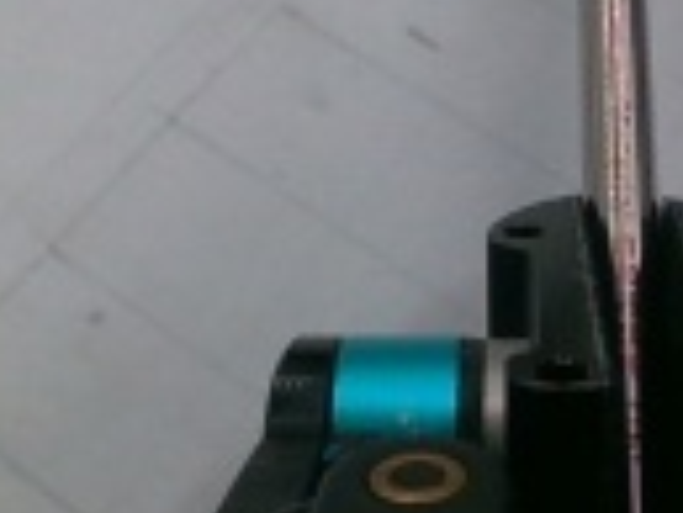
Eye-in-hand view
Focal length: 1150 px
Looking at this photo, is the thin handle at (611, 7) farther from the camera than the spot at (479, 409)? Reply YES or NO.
YES.
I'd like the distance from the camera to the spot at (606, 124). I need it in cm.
Approximately 11.3 cm.
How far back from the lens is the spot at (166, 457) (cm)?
Approximately 11.9 cm.
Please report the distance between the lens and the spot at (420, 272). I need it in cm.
Approximately 12.6 cm.
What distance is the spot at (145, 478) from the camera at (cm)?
Approximately 11.9 cm.
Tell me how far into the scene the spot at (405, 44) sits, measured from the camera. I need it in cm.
Approximately 13.8 cm.
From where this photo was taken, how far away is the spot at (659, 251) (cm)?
Approximately 9.0 cm.
